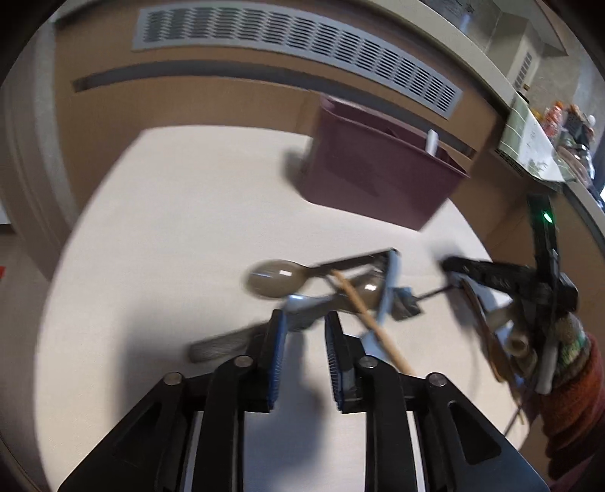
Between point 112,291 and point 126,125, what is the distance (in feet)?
1.112

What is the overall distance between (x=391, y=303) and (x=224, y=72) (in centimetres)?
38.8

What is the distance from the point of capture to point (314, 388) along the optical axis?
0.439ft

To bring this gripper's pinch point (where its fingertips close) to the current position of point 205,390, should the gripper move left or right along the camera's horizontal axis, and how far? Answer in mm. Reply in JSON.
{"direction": "left", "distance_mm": 34}

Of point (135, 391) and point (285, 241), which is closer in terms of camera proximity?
point (135, 391)

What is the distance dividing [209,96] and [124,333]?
350mm

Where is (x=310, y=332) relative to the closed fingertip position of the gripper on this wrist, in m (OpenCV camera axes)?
(0.005, 0.019, 0.028)

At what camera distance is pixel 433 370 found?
0.161 m

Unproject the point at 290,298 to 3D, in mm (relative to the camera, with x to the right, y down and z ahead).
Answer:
(-9, 30, 165)

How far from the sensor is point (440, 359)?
6.69 inches

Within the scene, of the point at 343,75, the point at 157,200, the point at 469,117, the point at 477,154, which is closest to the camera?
the point at 157,200

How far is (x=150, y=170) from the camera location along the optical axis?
8.69 inches

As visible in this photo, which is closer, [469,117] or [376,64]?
[376,64]

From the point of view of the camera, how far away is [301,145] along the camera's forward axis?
348mm

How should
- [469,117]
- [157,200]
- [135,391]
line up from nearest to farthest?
[135,391], [157,200], [469,117]

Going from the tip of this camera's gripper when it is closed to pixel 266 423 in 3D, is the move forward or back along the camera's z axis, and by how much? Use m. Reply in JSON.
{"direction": "back", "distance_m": 0.019}

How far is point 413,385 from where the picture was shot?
0.217 feet

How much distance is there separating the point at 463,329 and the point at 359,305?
0.448 ft

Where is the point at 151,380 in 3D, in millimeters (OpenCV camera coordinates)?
(-93, 76, 105)

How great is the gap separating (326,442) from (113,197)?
0.946ft

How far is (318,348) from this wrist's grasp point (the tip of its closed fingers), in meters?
0.039

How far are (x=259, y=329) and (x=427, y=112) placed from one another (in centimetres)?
47.3

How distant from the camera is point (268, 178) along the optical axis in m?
0.264

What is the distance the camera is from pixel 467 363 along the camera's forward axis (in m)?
0.173

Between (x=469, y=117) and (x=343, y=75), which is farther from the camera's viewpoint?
(x=469, y=117)

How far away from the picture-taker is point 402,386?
0.065 meters

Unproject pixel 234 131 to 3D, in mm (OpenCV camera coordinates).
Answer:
(-111, -199, 324)
